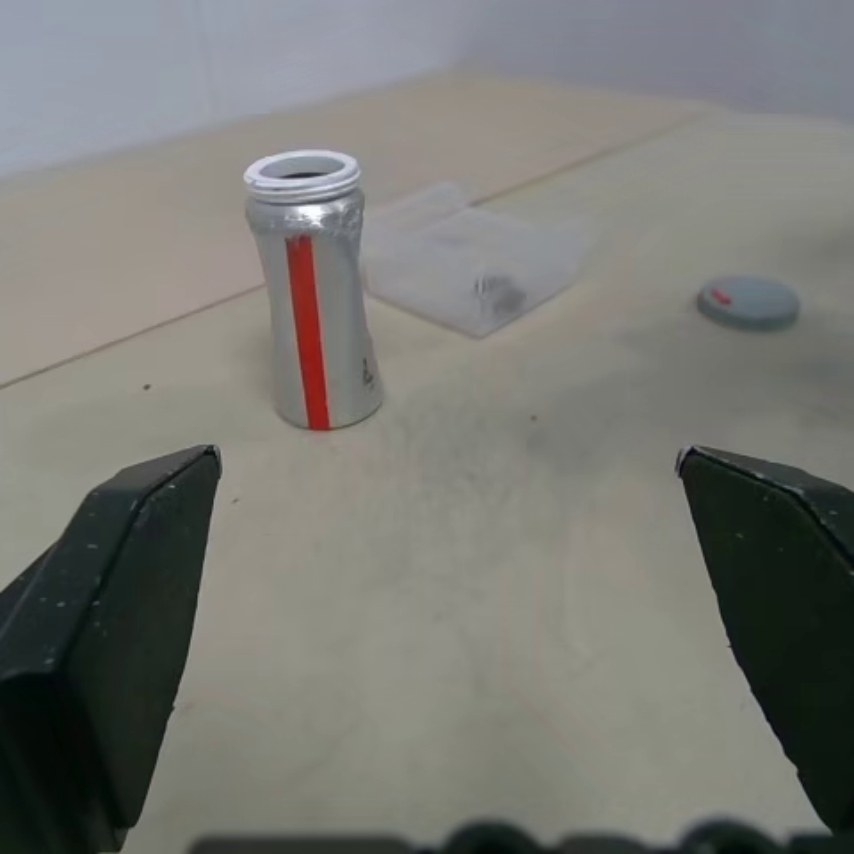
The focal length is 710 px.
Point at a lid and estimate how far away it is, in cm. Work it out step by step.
Location: (749, 298)
Opposite edges: (696, 298), (799, 307)
Size in pixels = √((799 − 696)² + (307 − 298)²) = 103 px
Real size ≈ 5.0 cm
Distance = focal length × real size ÷ size in pixels = 710 × 5.0 ÷ 103 = 34.5 cm
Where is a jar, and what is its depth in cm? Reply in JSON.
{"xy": [312, 294], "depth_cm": 26.8}
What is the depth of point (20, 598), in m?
0.063
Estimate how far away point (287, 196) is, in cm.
24.8
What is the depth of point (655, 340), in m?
0.339
